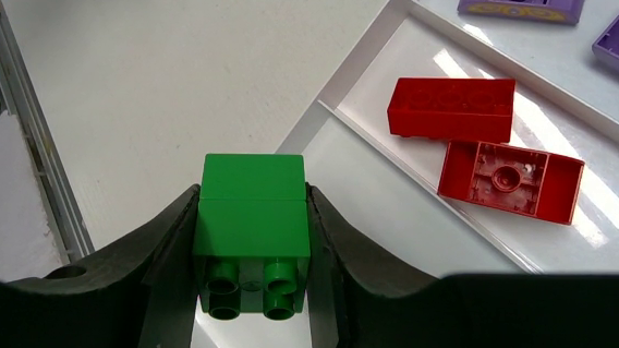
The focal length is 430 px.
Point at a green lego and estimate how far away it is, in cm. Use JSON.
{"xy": [253, 237], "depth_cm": 11.9}
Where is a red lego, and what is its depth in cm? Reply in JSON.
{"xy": [526, 182], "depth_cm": 20.7}
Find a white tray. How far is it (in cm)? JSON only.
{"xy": [568, 108], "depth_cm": 22.7}
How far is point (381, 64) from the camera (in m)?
0.28
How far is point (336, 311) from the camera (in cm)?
6.9
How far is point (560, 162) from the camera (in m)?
0.20
